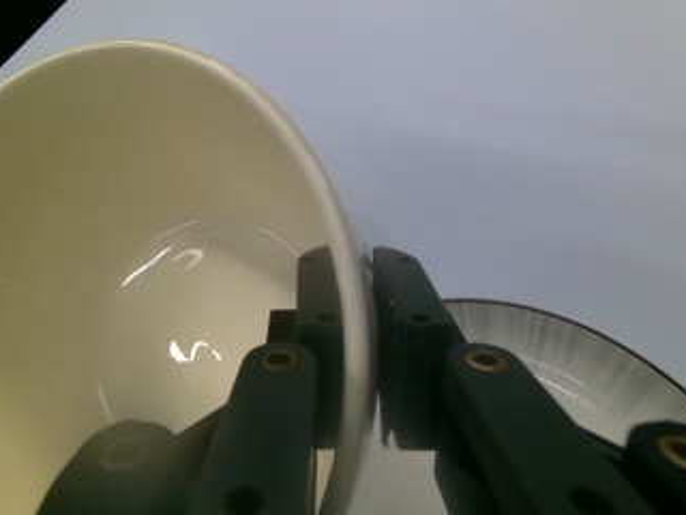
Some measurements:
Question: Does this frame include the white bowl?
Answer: yes

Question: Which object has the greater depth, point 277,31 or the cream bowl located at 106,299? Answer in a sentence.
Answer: As for point 277,31 and the cream bowl located at 106,299, the farther away is point 277,31.

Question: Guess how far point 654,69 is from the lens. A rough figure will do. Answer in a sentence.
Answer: The distance from the camera to point 654,69 is 10 in.

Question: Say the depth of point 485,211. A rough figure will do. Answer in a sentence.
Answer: Seen from the camera, point 485,211 lies at a depth of 10 in.

